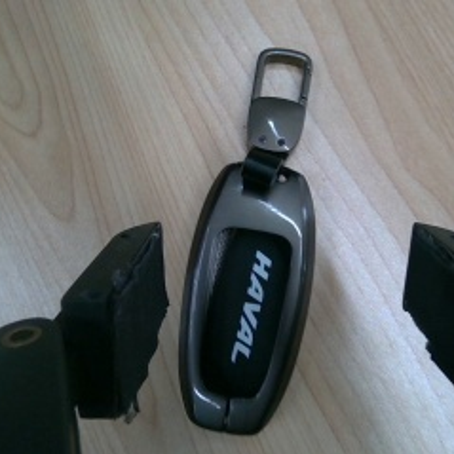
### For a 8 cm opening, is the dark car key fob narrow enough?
Yes

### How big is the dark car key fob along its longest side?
It's 13.6 cm long.

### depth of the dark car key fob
The camera is 13.5 cm from the dark car key fob.

